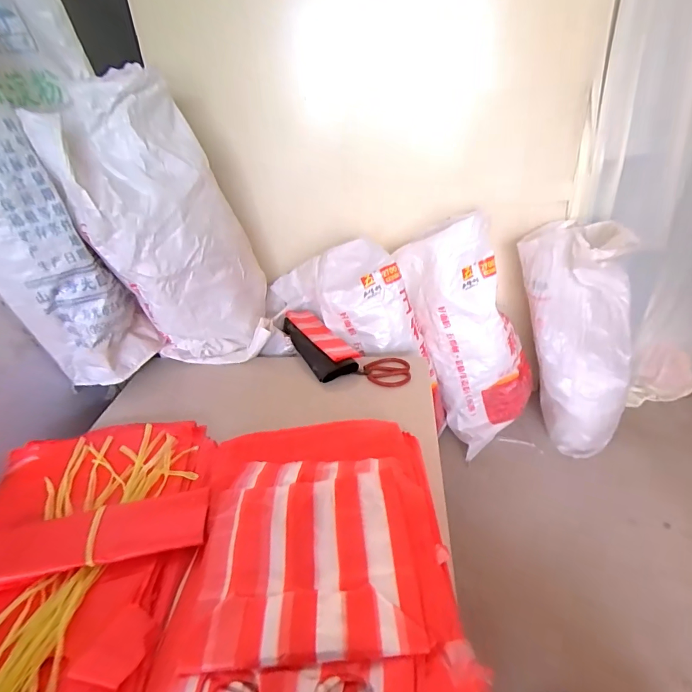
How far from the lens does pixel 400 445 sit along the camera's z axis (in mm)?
793

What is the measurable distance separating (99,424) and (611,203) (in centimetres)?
153.2

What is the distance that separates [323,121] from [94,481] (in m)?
1.147

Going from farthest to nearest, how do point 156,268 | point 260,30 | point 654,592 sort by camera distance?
point 260,30, point 654,592, point 156,268

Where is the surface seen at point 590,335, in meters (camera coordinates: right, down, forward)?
(0.693, -0.029, 1.142)

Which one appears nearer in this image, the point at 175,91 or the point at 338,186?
the point at 175,91

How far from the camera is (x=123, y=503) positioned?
74.9 cm

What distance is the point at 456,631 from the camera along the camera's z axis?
529 millimetres

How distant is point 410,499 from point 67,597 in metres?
0.544

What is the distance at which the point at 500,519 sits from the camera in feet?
4.038

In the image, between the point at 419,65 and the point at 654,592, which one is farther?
the point at 419,65

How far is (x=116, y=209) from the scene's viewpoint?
2.815ft

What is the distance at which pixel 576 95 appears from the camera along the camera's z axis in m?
1.103

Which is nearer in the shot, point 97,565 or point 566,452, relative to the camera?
point 97,565

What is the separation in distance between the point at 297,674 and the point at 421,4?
1.522 m

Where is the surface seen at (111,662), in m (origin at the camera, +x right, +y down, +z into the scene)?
(-0.319, 0.431, 0.549)

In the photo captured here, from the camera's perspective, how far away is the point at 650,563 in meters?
1.062

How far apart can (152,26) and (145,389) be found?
96.0 cm

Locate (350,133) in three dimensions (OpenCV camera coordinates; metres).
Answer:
(0.013, -0.673, 1.276)

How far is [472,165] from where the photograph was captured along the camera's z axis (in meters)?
1.288

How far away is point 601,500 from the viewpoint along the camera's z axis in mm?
1183

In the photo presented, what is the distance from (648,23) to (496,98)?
373mm

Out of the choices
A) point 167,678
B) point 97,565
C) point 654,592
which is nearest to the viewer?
point 167,678
